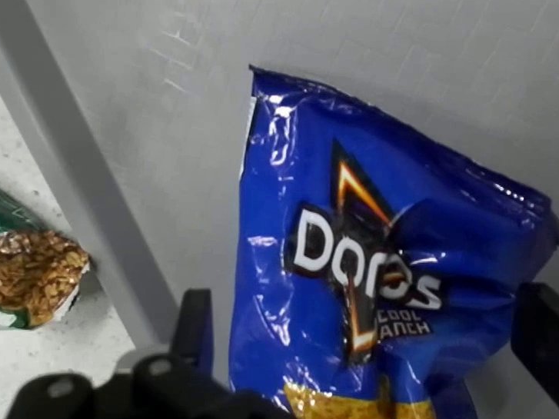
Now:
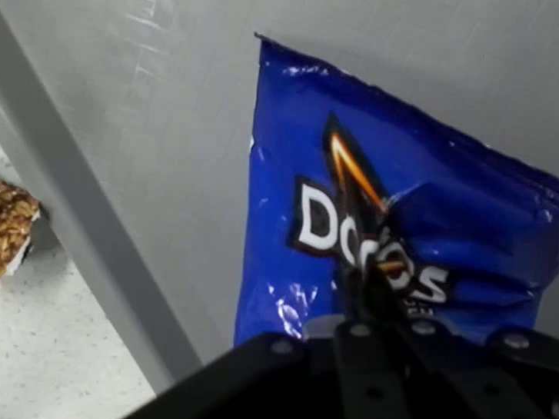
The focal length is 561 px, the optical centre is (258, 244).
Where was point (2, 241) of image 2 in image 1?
[51, 287]
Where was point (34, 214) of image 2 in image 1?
[84, 267]
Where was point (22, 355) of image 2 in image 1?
hidden
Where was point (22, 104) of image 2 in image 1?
[79, 165]
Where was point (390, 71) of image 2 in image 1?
hidden
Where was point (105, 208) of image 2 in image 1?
[148, 261]
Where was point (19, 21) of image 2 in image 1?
[81, 88]
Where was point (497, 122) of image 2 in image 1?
hidden
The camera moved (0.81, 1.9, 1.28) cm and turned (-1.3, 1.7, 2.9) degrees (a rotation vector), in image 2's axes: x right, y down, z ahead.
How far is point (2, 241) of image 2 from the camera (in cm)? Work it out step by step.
In image 1: (51, 287)
Lens distortion: small
With the camera's turn undone = (51, 287) rotated by (1.3, -1.7, -2.9) degrees = (34, 286)
Shift in y = 286 − 241 = 45 px
Pixels from centre = 286 − 244 = 42 px
Depth = (focal length × move down − pixels from centre × move ahead) ÷ shift = (561 × 1.9 − 42 × 1.28) ÷ 45 = (1065.9 − 53.76) ÷ 45 = 1012.14 ÷ 45 = 22.5 cm
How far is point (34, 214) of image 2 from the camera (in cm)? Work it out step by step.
In image 1: (84, 267)
Lens distortion: small
With the camera's turn undone = (84, 267) rotated by (1.3, -1.7, -2.9) degrees = (67, 264)
Shift in y = 264 − 214 = 50 px
Pixels from centre = 264 − 244 = 20 px
Depth = (focal length × move down − pixels from centre × move ahead) ÷ shift = (561 × 1.9 − 20 × 1.28) ÷ 50 = (1065.9 − 25.6) ÷ 50 = 1040.3 ÷ 50 = 20.8 cm
